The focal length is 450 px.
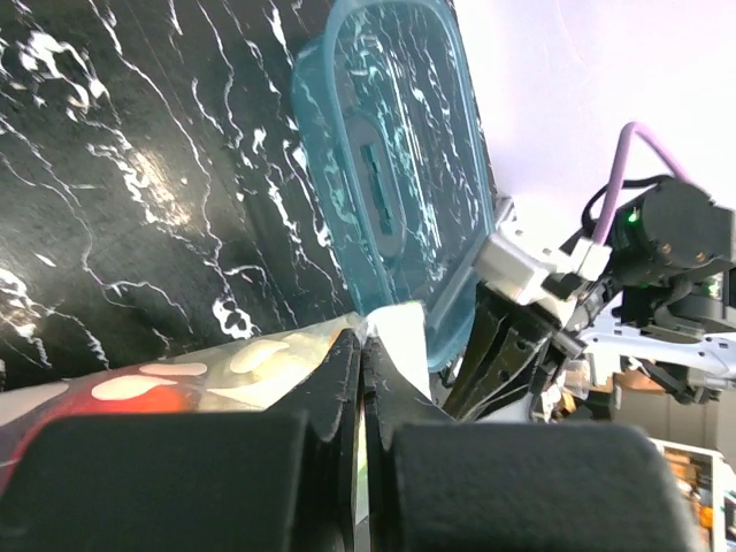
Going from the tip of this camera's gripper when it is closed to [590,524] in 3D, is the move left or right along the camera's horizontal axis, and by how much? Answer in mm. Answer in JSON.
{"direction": "right", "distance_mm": 17}

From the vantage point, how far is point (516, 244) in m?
0.252

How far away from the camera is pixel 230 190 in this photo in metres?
0.348

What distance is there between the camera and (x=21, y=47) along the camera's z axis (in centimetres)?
23.9

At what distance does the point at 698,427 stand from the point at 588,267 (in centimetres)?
464.6

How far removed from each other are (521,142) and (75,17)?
69.8 cm

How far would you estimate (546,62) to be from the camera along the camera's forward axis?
0.696 m

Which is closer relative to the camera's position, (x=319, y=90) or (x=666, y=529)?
(x=666, y=529)

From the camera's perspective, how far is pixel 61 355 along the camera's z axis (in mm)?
256

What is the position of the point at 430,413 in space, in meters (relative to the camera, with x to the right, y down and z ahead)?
(0.011, 0.025, 0.083)

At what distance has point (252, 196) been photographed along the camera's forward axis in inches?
14.35

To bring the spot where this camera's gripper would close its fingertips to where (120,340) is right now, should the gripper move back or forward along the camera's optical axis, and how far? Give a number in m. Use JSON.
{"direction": "forward", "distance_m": 0.133}

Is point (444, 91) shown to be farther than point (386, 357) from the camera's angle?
Yes

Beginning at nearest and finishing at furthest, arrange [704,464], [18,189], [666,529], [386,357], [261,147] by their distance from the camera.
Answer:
[666,529]
[386,357]
[18,189]
[261,147]
[704,464]

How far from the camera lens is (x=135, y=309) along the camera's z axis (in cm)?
28.9

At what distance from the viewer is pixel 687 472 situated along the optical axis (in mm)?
3566

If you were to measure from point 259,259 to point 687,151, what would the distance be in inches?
27.01

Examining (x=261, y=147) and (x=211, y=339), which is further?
(x=261, y=147)

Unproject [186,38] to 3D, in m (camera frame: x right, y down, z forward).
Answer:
(-0.130, -0.172, 0.316)

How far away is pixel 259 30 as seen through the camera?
1.208ft

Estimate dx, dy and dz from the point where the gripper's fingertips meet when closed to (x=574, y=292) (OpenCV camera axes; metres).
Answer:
(0.124, -0.012, 0.118)

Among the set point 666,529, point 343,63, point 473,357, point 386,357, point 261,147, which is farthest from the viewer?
point 343,63

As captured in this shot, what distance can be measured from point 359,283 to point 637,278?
0.246m

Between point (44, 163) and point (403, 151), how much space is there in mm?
383

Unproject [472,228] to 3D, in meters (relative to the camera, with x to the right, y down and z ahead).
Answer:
(0.163, -0.083, 0.714)

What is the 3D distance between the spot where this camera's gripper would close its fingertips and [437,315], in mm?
439

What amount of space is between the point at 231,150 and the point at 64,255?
0.473 feet
